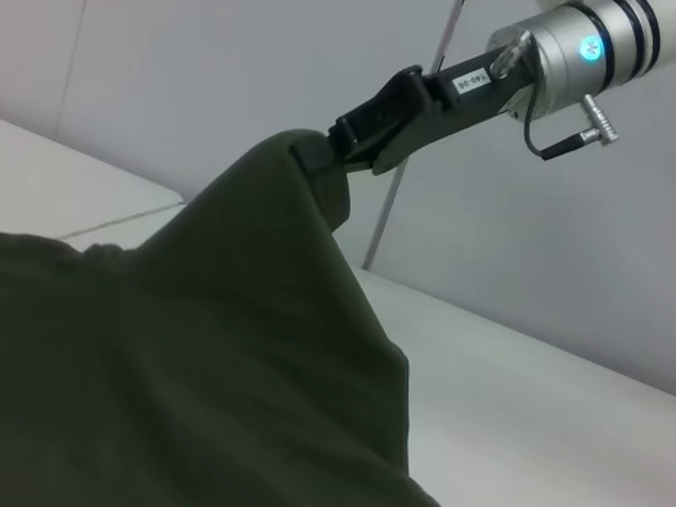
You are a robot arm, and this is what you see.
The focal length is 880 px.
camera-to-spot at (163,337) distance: 53.7 cm
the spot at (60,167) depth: 85.0 cm
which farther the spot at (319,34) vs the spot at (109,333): the spot at (319,34)
